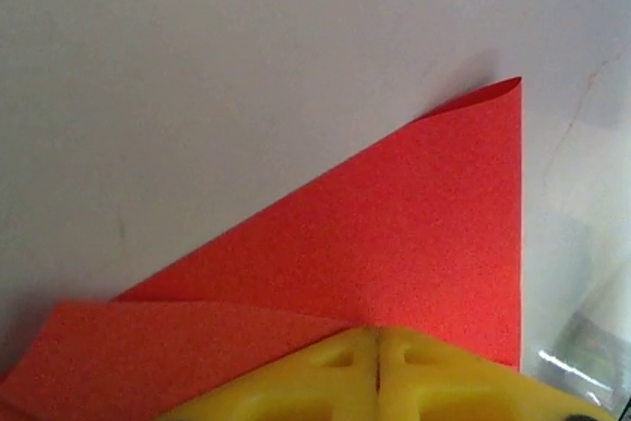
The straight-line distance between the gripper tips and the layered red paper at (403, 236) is 2.0cm.
